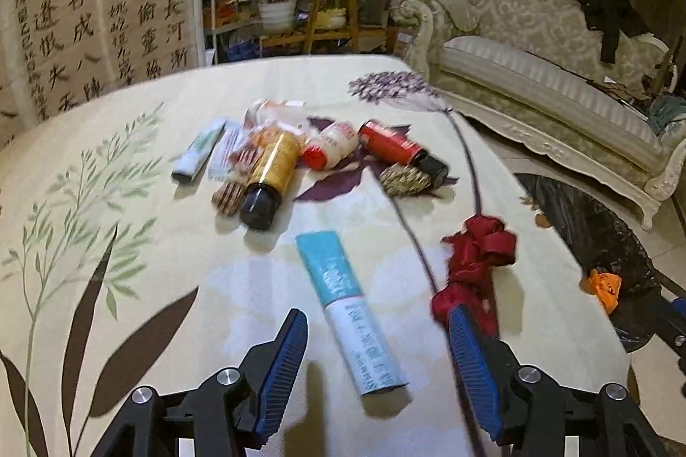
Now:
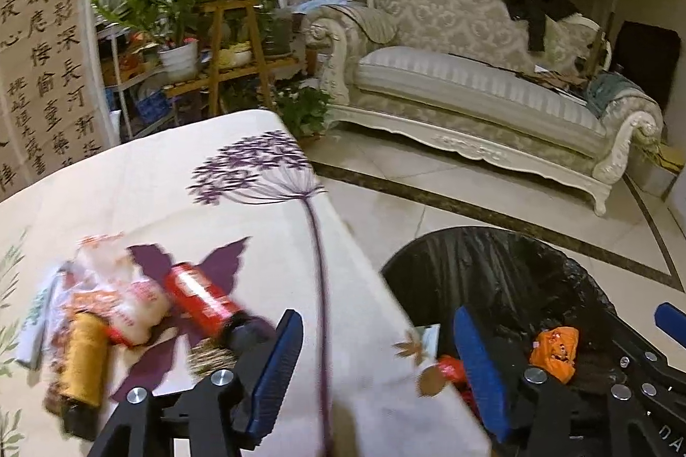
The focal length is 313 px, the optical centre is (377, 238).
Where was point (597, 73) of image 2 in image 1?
[662, 93]
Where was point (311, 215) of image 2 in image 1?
[453, 123]
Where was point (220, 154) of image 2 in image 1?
[369, 77]
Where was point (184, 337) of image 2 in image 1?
[369, 168]
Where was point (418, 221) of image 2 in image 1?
hidden
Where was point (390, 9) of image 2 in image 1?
[473, 1]
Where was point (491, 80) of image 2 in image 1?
[563, 82]
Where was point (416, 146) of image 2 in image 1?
[486, 132]
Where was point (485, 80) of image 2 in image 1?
[557, 81]
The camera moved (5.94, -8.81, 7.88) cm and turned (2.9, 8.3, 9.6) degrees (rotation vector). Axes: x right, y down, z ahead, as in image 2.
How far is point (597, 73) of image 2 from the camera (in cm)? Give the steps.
In image 1: (662, 93)
Lens distortion: too large to triangulate
Estimated depth ≈ 130.8 cm
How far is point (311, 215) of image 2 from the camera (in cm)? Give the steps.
In image 1: (453, 123)
Lens distortion: too large to triangulate
Estimated depth ≈ 21.6 cm
